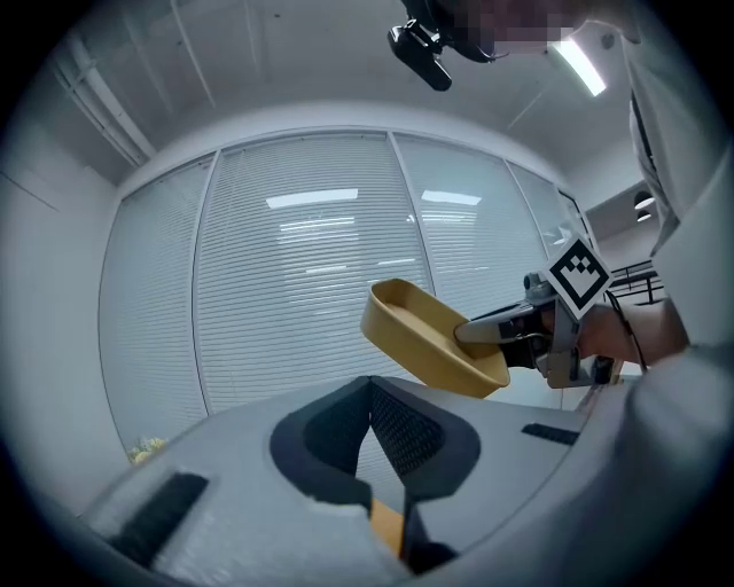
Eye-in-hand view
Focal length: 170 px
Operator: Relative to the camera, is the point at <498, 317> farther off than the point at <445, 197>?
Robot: no
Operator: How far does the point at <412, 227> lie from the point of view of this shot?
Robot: around 79 centimeters
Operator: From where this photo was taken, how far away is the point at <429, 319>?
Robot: around 23 centimeters
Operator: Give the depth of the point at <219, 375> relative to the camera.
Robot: around 54 centimeters
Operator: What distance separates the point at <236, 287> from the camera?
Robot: around 62 centimeters
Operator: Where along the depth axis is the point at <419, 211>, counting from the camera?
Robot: around 80 centimeters
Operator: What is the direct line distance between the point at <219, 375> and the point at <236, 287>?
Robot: around 38 centimeters
